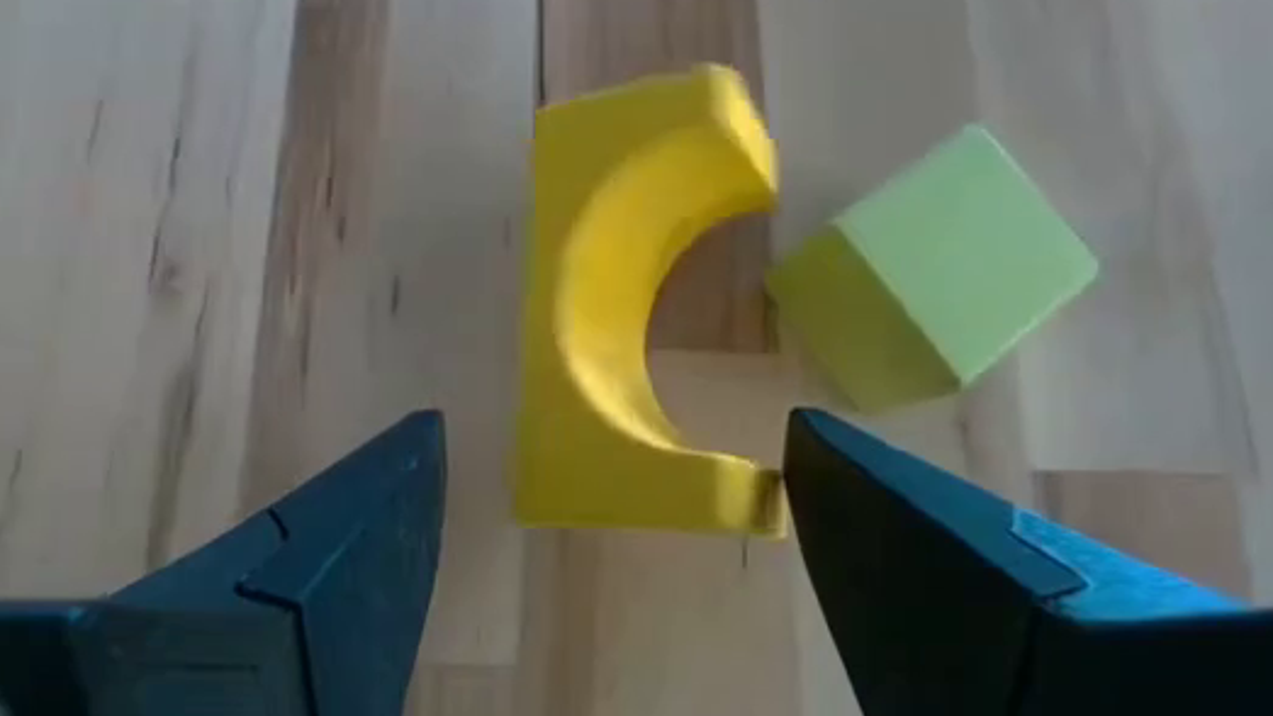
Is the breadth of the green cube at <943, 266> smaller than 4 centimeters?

yes

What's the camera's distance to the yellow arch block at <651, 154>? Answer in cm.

10.9 centimeters

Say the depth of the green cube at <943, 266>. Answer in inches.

4.5 inches

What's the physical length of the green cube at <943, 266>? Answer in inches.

1.7 inches

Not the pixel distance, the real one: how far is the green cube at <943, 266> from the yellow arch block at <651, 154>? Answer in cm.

4.6 centimeters

